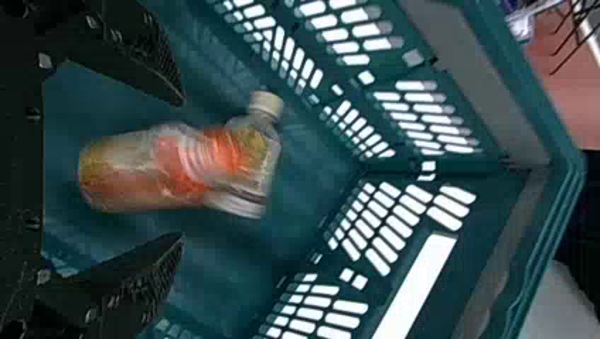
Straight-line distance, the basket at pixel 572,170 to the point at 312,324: 25.1 cm.
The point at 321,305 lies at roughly 30.9 cm from the camera.
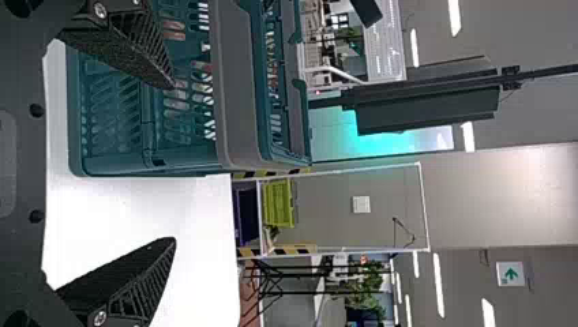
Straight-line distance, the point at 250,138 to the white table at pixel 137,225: 26.9 cm.
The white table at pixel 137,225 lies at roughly 44.8 cm from the camera.
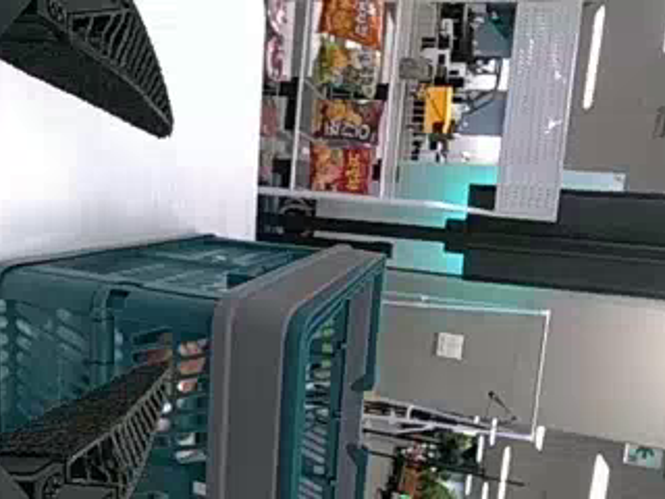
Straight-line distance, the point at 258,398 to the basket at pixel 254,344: 3.4 cm.
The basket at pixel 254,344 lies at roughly 27.2 cm from the camera.
